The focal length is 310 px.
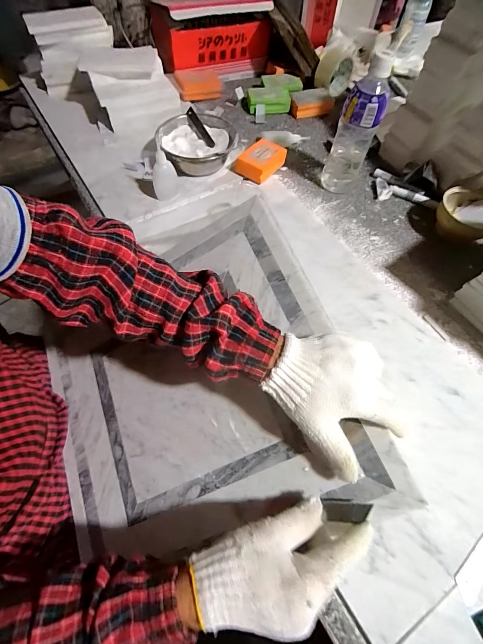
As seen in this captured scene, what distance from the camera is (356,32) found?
88.0 centimetres

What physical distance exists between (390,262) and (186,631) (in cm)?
51.8

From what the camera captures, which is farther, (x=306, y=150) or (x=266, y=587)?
(x=306, y=150)

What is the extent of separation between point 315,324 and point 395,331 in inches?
6.22

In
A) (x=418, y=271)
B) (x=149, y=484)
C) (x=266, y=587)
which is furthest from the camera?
(x=418, y=271)

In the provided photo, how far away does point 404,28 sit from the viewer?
0.725 metres

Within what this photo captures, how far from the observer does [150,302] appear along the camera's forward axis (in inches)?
11.11

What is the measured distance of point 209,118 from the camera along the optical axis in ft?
1.996

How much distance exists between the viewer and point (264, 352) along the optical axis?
0.959ft

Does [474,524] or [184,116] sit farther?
[184,116]

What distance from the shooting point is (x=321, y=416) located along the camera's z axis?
286 mm

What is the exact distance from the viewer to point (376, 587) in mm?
300

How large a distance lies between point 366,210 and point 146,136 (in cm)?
48.5

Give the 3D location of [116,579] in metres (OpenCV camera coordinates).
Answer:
(-0.101, 0.208, 0.250)

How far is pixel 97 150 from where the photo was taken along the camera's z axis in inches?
24.55

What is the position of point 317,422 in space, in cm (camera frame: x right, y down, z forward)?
(7.0, 9.3, 28.7)

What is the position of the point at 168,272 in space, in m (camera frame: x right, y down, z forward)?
(-0.068, -0.046, 0.291)

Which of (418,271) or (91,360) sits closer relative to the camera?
(91,360)

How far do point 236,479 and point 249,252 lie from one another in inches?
10.74

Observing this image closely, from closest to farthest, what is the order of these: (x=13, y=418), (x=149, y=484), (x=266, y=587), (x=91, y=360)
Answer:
(x=266, y=587)
(x=13, y=418)
(x=149, y=484)
(x=91, y=360)

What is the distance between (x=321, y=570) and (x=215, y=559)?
83 millimetres

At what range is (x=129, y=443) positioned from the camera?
0.397 metres

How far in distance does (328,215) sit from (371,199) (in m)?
0.098
